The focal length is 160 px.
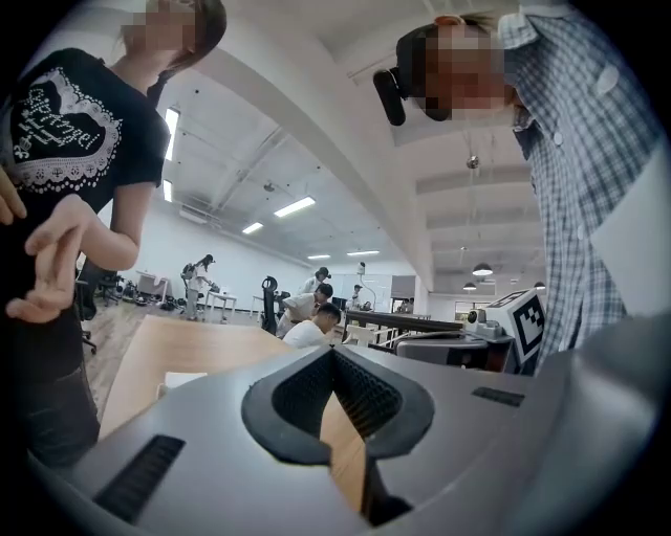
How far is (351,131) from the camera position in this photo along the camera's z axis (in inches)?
45.05

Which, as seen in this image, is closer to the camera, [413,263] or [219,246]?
[413,263]

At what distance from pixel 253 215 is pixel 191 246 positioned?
2.23 meters

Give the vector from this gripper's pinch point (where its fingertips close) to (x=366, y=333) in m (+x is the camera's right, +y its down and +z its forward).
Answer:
(0.086, 0.131, 0.311)

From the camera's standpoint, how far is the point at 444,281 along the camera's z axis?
587.5 cm

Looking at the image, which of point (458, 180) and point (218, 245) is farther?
point (218, 245)

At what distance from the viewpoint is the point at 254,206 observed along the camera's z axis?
4392mm

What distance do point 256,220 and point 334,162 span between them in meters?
4.97

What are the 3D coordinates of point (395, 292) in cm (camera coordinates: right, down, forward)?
(216.9, 84.9, 522.1)

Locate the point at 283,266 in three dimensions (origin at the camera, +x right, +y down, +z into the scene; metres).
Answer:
(-2.119, -0.073, 6.626)

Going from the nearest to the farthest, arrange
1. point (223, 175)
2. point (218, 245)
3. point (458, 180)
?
point (458, 180) → point (223, 175) → point (218, 245)

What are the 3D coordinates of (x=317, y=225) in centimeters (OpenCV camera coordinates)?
(-53.9, -145.6, 527.7)

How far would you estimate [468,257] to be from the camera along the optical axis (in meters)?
4.92

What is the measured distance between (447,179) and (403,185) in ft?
4.41

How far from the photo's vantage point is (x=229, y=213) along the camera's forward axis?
15.157 feet

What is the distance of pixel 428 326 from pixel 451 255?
6.14 m

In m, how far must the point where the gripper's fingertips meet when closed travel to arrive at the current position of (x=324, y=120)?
1.35

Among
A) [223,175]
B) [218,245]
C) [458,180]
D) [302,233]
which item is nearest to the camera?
[458,180]

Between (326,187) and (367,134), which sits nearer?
(367,134)

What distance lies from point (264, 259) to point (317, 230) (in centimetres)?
238.7

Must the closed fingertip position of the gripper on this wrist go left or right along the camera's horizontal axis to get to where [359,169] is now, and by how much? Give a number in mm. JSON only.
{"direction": "right", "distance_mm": 217}

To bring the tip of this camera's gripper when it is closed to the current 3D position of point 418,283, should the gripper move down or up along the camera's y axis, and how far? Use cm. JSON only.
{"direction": "down", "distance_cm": 45.6}

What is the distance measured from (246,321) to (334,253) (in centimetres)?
411.3

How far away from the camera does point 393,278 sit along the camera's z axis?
539.9 cm

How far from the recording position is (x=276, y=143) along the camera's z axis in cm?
222.6

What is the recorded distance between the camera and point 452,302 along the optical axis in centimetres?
569.5

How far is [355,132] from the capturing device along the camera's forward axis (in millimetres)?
1193
